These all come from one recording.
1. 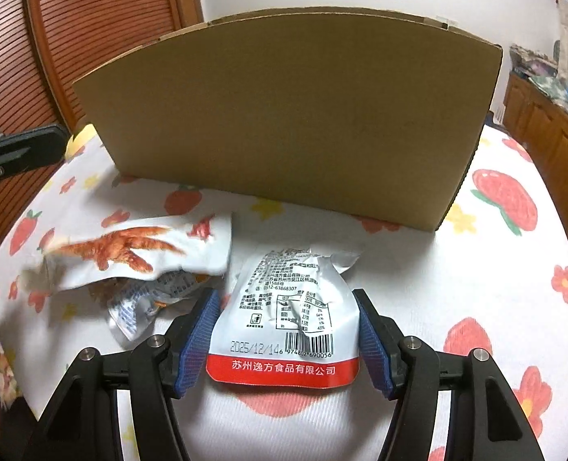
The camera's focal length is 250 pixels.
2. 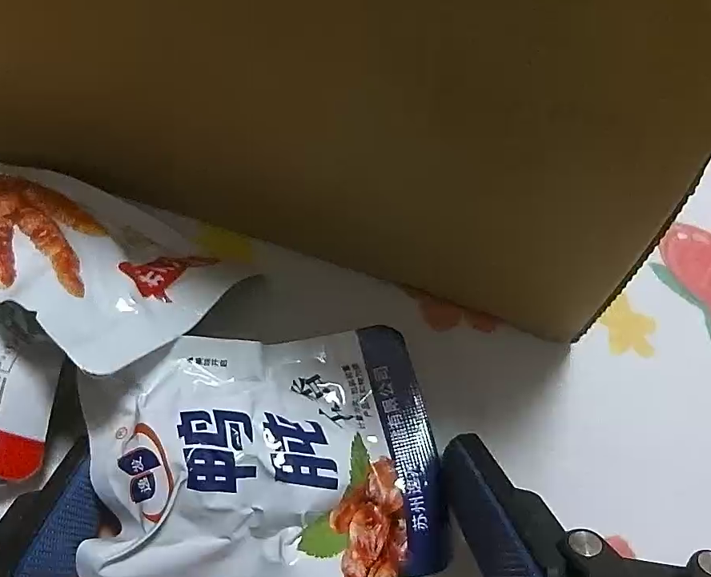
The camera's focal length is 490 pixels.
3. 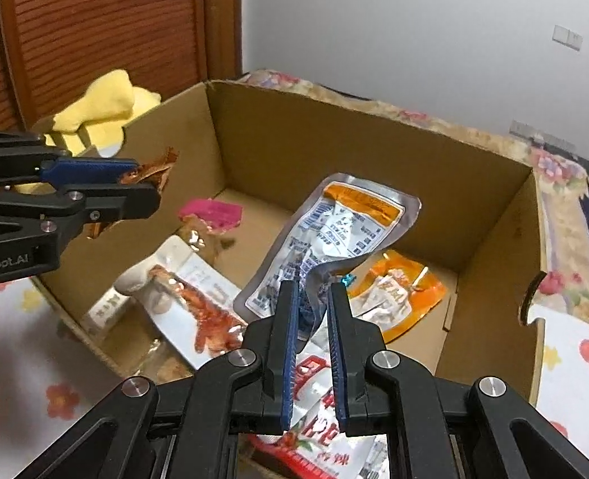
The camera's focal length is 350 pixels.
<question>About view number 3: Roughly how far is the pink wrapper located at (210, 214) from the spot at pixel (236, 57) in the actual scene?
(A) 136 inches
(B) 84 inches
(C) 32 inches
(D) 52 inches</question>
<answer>B</answer>
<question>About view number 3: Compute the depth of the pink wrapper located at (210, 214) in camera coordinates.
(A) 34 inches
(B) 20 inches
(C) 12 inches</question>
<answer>C</answer>
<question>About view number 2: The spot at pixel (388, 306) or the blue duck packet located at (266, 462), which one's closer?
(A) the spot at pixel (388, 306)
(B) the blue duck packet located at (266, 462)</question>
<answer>B</answer>
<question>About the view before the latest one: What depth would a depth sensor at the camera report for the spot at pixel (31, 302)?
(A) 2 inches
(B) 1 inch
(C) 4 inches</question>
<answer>C</answer>
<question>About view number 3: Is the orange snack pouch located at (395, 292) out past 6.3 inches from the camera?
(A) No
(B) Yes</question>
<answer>B</answer>
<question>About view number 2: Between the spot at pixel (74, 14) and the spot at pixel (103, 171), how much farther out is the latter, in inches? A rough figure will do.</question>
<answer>2 inches.</answer>
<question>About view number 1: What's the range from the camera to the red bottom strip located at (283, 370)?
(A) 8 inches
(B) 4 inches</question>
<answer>B</answer>
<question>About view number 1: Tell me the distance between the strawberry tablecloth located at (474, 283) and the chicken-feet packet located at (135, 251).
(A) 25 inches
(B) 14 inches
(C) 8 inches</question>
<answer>C</answer>
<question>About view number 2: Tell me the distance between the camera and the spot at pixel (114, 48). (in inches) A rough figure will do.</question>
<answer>4 inches.</answer>
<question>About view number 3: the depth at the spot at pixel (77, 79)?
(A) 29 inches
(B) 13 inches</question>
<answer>A</answer>
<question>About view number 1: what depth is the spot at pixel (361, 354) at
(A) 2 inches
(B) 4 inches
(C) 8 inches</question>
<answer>B</answer>
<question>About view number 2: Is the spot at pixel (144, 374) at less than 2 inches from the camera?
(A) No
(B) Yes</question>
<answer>A</answer>
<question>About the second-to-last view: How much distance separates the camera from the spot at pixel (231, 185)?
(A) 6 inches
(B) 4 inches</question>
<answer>A</answer>
